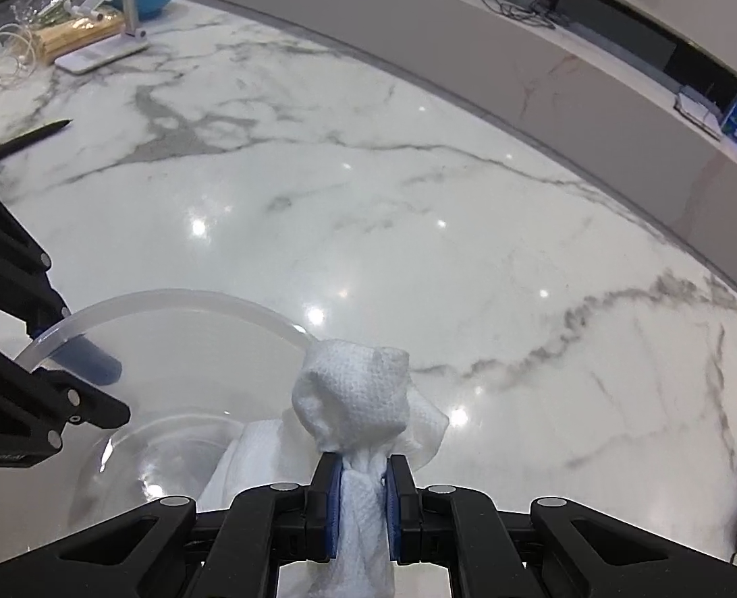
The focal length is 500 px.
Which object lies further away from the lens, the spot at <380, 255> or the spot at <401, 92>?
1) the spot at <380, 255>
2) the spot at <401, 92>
2) the spot at <401, 92>

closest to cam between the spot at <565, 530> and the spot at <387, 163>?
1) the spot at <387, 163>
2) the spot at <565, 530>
2) the spot at <565, 530>

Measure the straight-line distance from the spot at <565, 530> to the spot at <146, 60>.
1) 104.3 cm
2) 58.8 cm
2) 58.8 cm

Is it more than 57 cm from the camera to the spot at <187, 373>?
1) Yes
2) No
2) No

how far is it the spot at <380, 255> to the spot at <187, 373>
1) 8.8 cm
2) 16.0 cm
2) 16.0 cm

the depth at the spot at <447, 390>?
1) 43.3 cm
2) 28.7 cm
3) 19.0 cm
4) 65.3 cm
2) 28.7 cm

